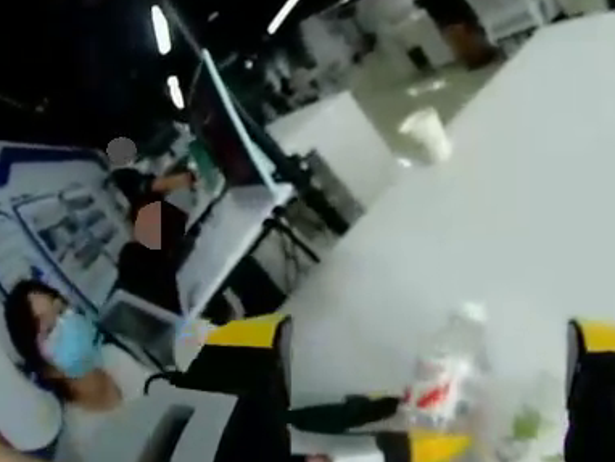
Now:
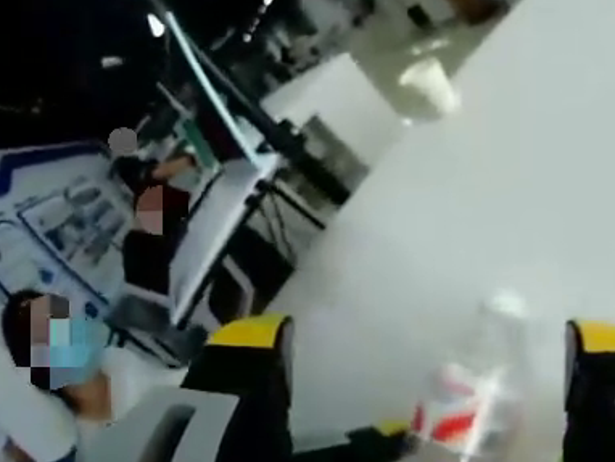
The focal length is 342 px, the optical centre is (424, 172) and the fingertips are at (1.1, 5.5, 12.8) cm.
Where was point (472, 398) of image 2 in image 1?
[446, 376]
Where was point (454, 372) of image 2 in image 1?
[432, 358]
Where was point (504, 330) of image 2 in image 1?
[471, 329]
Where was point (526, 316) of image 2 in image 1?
[487, 320]
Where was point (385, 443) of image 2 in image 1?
[370, 407]
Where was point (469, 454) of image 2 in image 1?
[446, 418]
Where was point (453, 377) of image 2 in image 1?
[431, 361]
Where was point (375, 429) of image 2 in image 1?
[365, 396]
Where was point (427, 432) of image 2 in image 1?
[413, 402]
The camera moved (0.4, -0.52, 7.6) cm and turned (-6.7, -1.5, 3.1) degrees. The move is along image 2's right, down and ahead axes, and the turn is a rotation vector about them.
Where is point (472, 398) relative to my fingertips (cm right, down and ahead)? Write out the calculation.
Same point in image 1: (446, 376)
Lens distortion: too large to triangulate
Depth ≈ 16.6 cm
Right of the camera ≈ 2.8 cm
Down from the camera ≈ 13.2 cm
Offset = (right, down, depth) - fingertips = (2.8, 13.2, 16.6) - (1.1, 5.5, 12.8) = (1.7, 7.7, 3.8) cm
Between the fingers? no
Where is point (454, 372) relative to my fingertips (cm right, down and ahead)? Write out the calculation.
Same point in image 1: (432, 358)
Lens distortion: noticeable, but triangulation still works here
Without the rotation = (432, 358) rotated by (6.7, 1.5, -3.1) degrees = (449, 308)
Disparity in y = 308 - 372 = -64 px
Pixels from centre = 308 - 172 = 136 px
Depth = (focal length × move down - pixels from centre × move ahead) / disparity = (342 × (-0.52) - 136 × 7.6) / (-64) = (-177.84 - 1033.6) / (-64) = -1211.44 / (-64) = 18.9 cm
Right of the camera ≈ 1.9 cm
Down from the camera ≈ 12.7 cm
Offset = (right, down, depth) - fingertips = (1.9, 12.7, 18.9) - (1.1, 5.5, 12.8) = (0.8, 7.2, 6.1) cm
Between the fingers? no
